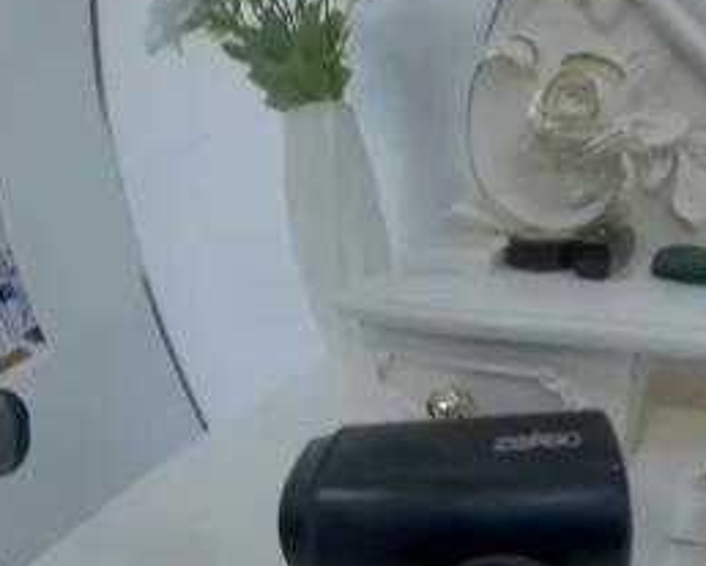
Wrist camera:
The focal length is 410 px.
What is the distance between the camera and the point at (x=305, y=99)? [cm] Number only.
30.2
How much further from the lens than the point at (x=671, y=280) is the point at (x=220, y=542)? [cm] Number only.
3.1
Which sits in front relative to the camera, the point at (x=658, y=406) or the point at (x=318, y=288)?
point at (x=658, y=406)
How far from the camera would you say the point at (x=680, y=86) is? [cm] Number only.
19.3
